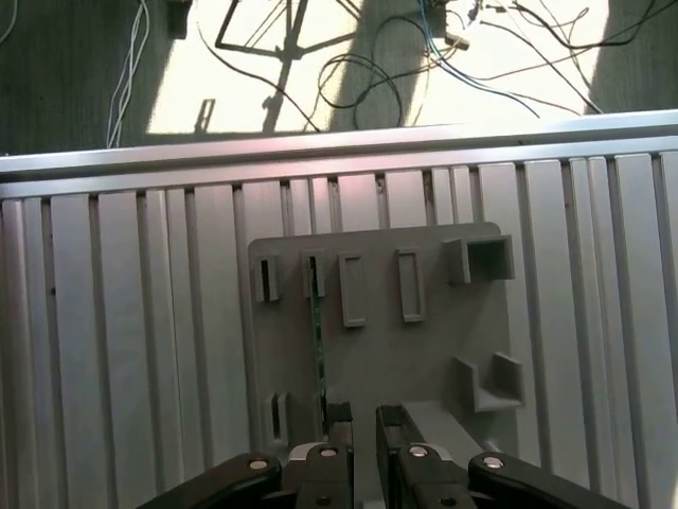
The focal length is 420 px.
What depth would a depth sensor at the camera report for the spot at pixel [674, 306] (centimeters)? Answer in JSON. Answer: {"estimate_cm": 35.2}
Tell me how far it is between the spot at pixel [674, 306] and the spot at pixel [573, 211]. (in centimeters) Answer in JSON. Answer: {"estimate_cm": 11.7}
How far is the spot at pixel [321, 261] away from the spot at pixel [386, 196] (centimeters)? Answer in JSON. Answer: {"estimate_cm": 8.3}
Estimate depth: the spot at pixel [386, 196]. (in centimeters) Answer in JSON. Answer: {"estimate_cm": 35.6}
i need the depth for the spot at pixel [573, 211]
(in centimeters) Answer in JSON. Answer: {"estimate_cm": 35.7}
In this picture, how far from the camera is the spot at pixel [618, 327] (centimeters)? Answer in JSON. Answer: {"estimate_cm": 35.0}
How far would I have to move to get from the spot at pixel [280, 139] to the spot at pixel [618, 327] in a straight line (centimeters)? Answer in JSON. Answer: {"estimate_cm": 32.5}
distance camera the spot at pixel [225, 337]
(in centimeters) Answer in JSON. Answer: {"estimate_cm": 34.4}
